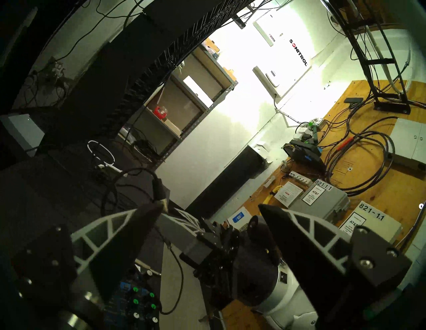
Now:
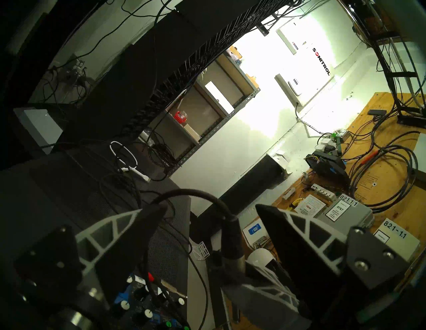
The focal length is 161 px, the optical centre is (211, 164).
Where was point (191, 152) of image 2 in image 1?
[173, 147]
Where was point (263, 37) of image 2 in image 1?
[240, 30]
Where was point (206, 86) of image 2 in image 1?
[184, 80]
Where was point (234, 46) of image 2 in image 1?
[211, 40]
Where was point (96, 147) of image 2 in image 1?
[75, 147]
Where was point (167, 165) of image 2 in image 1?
[150, 161]
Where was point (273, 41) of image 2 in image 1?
[250, 33]
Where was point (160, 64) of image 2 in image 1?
[130, 65]
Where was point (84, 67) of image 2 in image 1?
[62, 69]
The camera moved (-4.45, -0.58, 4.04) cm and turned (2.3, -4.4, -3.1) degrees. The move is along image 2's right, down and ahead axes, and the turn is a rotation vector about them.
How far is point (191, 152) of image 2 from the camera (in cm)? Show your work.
Match in image 1: (173, 147)
Lens distortion: small
With the camera's turn undone = (173, 147) rotated by (-2.3, 4.4, 3.1) degrees = (187, 152)
Disparity in x = 187 - 191 = -4 px, too small to triangulate
Depth by eye: about 154.6 cm
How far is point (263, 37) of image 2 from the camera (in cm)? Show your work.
Match in image 1: (240, 30)
Lens distortion: too large to triangulate
Depth by eye: about 157.4 cm
